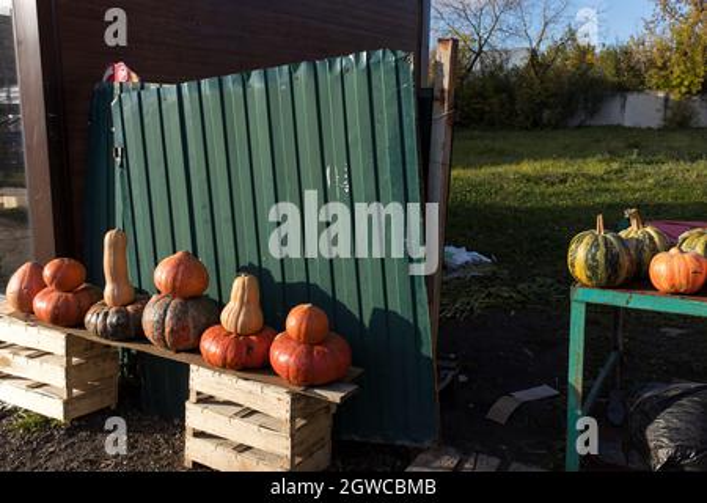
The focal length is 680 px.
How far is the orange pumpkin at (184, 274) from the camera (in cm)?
418.0
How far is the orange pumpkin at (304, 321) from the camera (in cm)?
371.1
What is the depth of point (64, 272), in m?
4.570
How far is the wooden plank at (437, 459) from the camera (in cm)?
378.9
